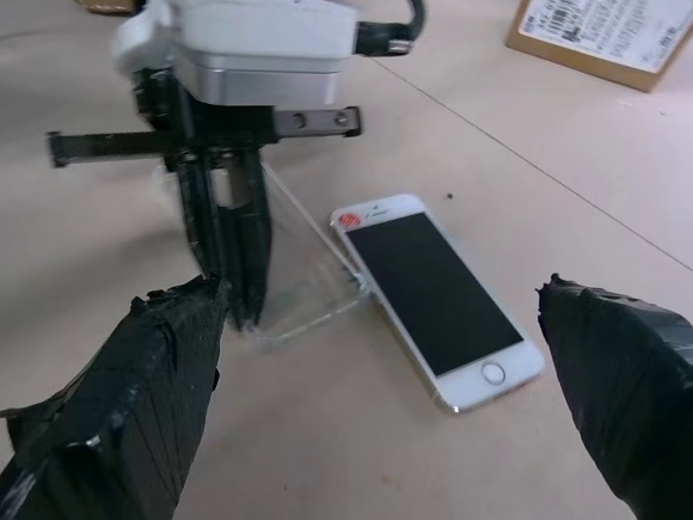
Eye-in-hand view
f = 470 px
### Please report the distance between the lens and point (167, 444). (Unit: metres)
The depth is 0.07 metres.

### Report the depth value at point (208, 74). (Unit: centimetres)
Maybe 12 centimetres.

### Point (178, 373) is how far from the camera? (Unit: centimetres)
About 7 centimetres from the camera.

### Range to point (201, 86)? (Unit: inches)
5 inches from the camera.

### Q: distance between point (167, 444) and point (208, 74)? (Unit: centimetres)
Estimated: 9 centimetres.

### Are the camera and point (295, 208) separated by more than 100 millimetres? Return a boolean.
True

